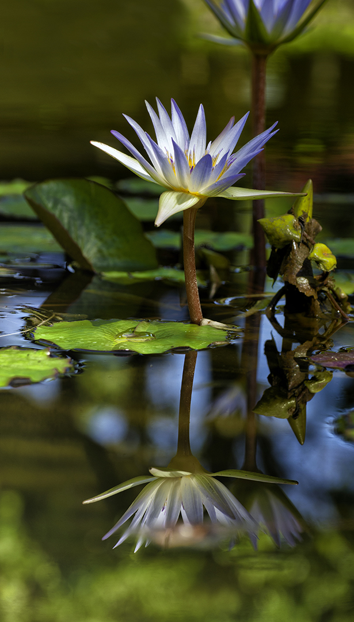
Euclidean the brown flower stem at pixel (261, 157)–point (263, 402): 26.7 cm.
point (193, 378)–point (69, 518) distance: 11.1 cm.
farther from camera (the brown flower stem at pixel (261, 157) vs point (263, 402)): The brown flower stem at pixel (261, 157).
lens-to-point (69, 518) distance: 24.3 cm.
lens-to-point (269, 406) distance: 31.2 cm.
